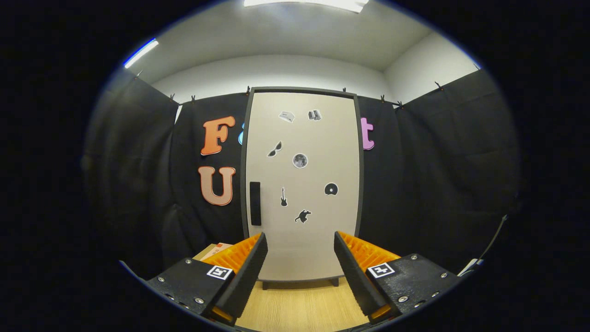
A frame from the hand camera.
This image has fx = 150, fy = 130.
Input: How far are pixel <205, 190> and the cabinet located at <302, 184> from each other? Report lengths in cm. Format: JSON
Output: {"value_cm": 88}
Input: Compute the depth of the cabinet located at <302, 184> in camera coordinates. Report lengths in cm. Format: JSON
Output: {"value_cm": 36}
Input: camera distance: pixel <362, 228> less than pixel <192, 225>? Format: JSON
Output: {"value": false}
